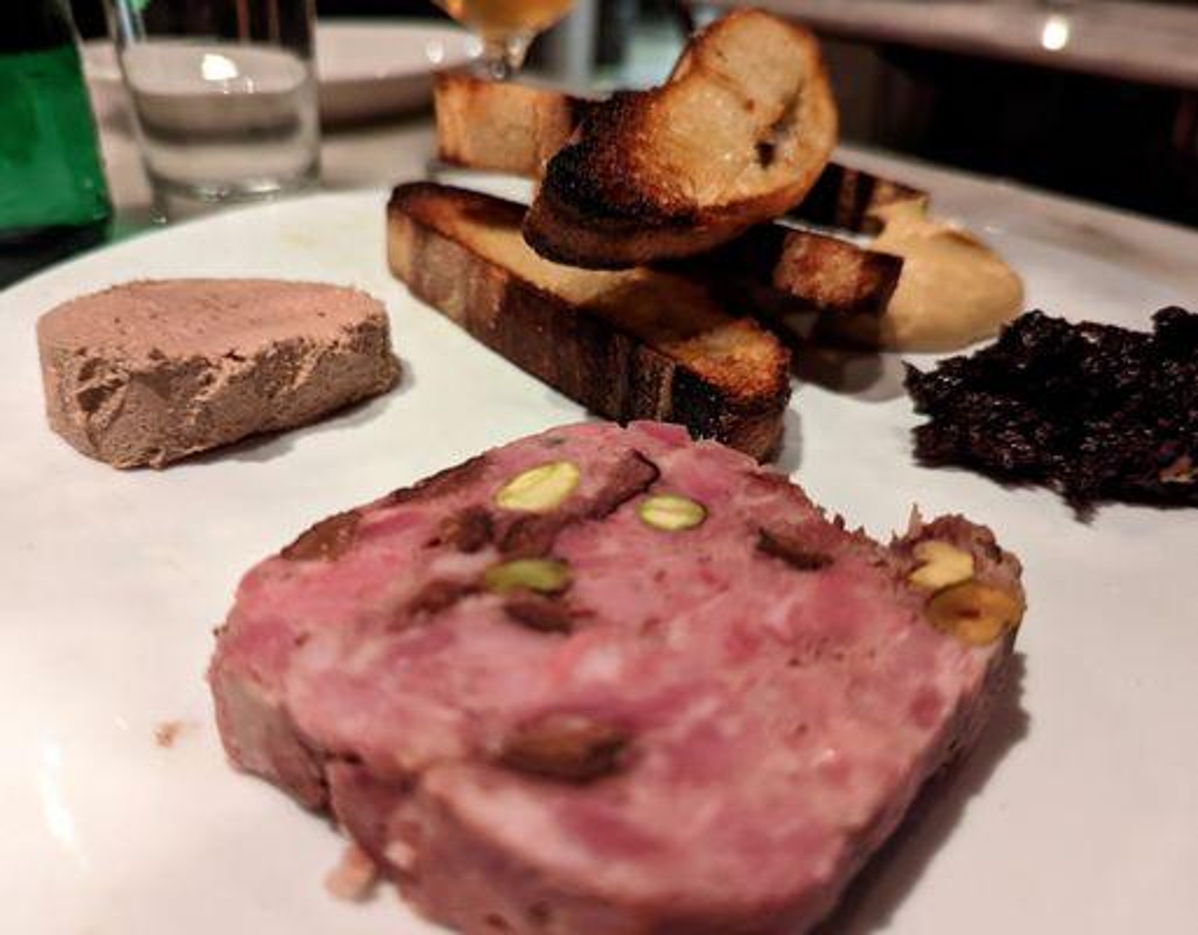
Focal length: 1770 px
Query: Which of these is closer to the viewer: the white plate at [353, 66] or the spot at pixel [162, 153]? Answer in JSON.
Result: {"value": "spot at pixel [162, 153]"}
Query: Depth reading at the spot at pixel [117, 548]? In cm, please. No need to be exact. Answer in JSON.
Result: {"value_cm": 42}
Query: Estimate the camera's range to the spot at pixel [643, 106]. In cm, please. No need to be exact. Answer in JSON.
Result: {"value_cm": 48}
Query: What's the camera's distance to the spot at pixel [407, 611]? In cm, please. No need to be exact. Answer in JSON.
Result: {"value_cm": 36}
